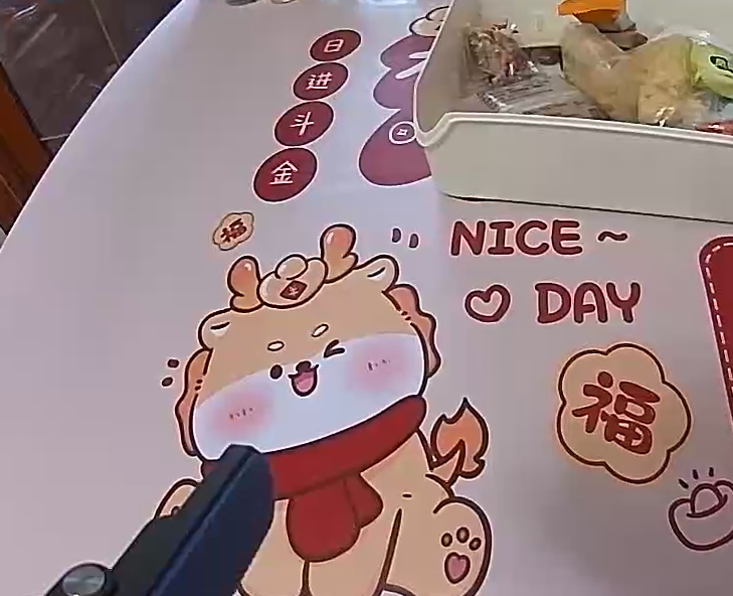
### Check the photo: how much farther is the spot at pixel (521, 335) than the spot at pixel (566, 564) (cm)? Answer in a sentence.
Relative to the camera, the spot at pixel (521, 335) is deeper than the spot at pixel (566, 564) by 8.8 cm.

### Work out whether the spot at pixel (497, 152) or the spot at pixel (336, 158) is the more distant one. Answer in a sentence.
Between the spot at pixel (497, 152) and the spot at pixel (336, 158), the one lying at greater depth is the spot at pixel (336, 158).

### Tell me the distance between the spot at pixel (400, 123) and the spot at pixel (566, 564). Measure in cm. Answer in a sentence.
The spot at pixel (400, 123) and the spot at pixel (566, 564) are 38.3 cm apart.

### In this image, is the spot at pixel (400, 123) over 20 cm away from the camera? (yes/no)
yes

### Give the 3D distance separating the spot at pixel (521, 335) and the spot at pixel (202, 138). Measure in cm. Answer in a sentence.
Between the spot at pixel (521, 335) and the spot at pixel (202, 138), the distance is 37.1 cm.

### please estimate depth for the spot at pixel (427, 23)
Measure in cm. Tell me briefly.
The spot at pixel (427, 23) sits 62.6 cm from the camera.

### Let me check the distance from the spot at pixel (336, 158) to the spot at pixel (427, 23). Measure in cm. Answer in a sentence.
In the real scene, the spot at pixel (336, 158) and the spot at pixel (427, 23) are separated by 22.7 cm, point to point.

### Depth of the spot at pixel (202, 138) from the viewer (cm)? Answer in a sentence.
The distance from the camera to the spot at pixel (202, 138) is 57.7 cm.

